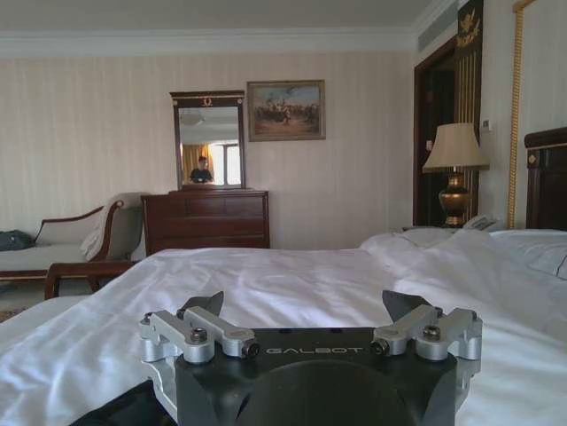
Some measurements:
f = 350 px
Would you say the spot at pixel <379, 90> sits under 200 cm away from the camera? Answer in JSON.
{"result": false}

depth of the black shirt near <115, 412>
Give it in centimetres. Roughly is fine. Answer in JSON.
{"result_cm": 48}

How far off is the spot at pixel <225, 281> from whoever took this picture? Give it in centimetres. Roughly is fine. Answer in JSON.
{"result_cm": 118}

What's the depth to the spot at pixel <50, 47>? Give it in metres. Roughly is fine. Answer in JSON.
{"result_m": 3.41}

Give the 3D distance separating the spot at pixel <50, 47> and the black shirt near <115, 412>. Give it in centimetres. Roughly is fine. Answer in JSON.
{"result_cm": 407}

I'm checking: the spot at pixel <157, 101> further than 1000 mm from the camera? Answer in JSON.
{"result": true}

